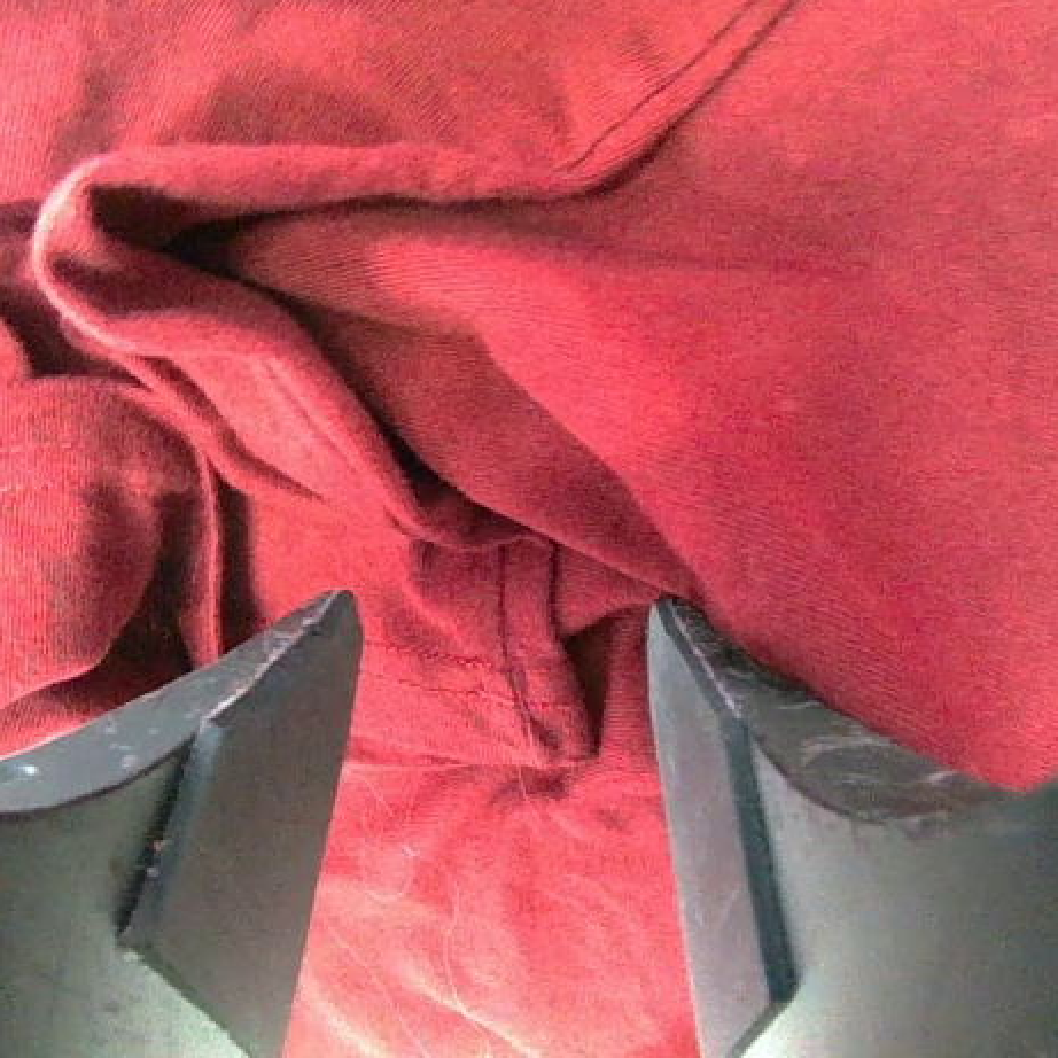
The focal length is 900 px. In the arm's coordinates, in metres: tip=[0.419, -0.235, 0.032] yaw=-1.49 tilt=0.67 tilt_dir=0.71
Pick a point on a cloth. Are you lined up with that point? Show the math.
Cloth: at (515, 299)
Where the gripper would land, going straight down: (510, 606)
Error right in the picture ≈ 0.009 m
Error up in the picture ≈ 0.053 m
Picture right, in the arm's axes = (cos(yaw), sin(yaw)) = (cos(-1.49), sin(-1.49)) = (0.081, -0.997)
Picture up, in the arm's axes = (-sin(yaw), cos(yaw)) = (0.997, 0.081)
Move = error right × picture right + error up × picture up = 0.009 × (0.081, -0.997) + 0.053 × (0.997, 0.081) = (0.054, -0.005) m
New position = tip + move = (0.419, -0.235) + (0.054, -0.005) = (0.473, -0.240) m
Length of the move = √(0.054² + (-0.005)²) = 0.054 m
Lined up (within 0.02 m)? 0.054 ≥ 0.02, so no
